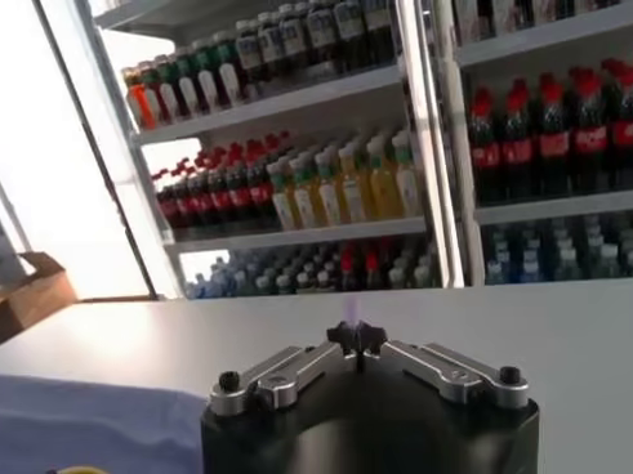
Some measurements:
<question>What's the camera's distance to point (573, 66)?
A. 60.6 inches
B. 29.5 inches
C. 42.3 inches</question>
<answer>C</answer>
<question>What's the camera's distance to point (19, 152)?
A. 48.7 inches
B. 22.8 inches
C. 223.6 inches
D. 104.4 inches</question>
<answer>D</answer>
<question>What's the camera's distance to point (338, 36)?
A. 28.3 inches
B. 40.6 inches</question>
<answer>B</answer>
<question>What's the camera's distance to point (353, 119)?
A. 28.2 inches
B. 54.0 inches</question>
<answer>B</answer>
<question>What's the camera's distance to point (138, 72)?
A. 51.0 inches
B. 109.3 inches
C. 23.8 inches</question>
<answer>A</answer>
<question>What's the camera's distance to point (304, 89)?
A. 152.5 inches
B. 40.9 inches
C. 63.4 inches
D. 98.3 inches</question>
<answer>B</answer>
